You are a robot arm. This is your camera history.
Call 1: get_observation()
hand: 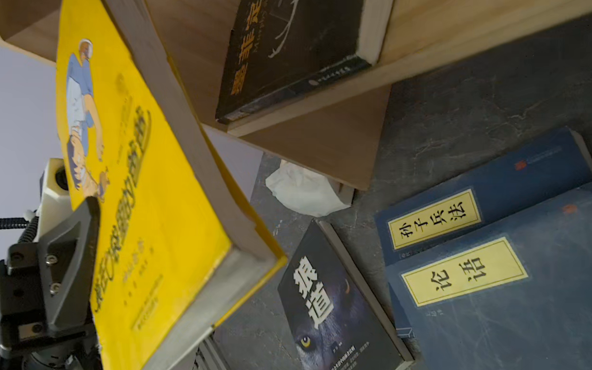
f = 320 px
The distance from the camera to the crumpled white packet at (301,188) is 48.7 cm.
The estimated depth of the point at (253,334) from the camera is 58.4 cm.
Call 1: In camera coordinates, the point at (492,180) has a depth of 31.2 cm.
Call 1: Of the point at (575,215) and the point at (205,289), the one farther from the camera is the point at (575,215).
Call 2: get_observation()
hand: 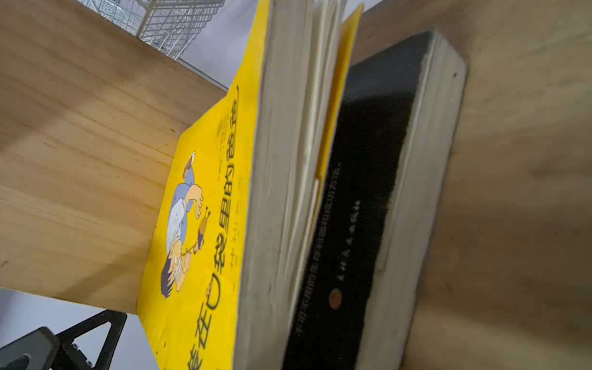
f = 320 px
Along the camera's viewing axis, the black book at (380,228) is 10.2 cm out.
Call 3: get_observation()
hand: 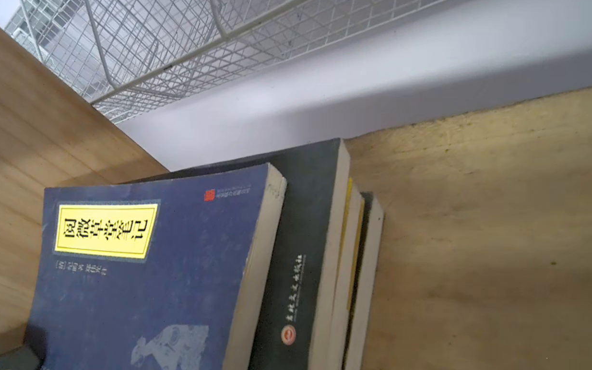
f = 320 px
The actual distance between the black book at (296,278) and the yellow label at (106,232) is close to 12.3 cm.
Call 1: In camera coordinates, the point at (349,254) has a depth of 45.1 cm.
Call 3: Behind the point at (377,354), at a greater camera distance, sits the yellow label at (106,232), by 3.4 cm.
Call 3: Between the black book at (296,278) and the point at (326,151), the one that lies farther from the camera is the point at (326,151).
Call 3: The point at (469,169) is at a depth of 16.9 cm.
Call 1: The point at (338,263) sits 42.7 cm from the camera.
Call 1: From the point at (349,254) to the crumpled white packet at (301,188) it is 11.2 cm.
